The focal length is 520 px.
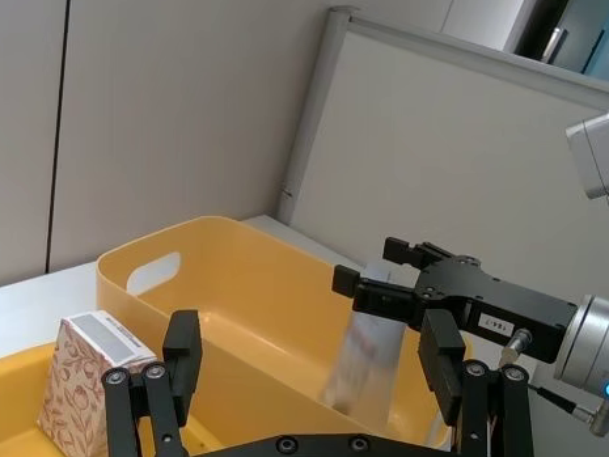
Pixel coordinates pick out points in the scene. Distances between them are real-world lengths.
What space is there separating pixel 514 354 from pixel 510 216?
16.24 inches

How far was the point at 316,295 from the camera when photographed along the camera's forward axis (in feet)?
1.649

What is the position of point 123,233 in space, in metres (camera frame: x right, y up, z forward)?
(-0.224, -0.007, 0.634)

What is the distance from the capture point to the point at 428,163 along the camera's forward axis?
71.0cm

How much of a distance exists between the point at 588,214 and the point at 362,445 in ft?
2.021

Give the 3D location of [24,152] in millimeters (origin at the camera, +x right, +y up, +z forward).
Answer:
(-271, 73, 497)

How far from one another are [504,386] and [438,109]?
23.37 inches

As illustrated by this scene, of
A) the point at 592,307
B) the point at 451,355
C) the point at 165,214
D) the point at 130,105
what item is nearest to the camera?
the point at 451,355

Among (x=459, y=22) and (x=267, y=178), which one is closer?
(x=267, y=178)

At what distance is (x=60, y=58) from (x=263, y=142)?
1.194 feet

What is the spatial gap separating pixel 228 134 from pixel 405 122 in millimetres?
242

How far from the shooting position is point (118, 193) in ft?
1.973

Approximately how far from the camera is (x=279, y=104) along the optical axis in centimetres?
77.5

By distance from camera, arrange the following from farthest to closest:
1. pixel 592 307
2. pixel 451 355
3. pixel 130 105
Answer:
pixel 130 105, pixel 592 307, pixel 451 355

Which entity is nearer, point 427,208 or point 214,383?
point 214,383

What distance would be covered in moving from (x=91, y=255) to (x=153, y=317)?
0.282m

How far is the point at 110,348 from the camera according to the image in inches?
13.19

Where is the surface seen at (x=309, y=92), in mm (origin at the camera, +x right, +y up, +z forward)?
(8, 207, 808)

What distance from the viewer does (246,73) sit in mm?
678

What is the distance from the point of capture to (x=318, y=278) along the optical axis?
19.68 inches

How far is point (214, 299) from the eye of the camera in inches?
22.12

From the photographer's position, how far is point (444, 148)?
69.8cm

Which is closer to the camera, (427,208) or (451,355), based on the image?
(451,355)
